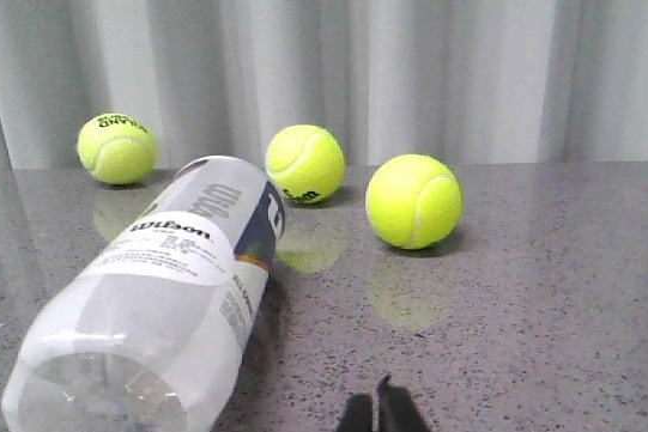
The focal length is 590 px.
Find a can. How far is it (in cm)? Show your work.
Pixel: (158, 316)
Edges: (78, 276), (238, 367)
Apparent size = sqrt((238 - 78)^2 + (367 - 276)^2) = 184 px
Actual size: about 6.9 cm
Depth = focal length * actual size / apparent size = 590 * 6.9 / 184 = 22.1 cm
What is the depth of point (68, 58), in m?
0.618
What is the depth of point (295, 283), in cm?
37.4
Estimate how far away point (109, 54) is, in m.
0.604
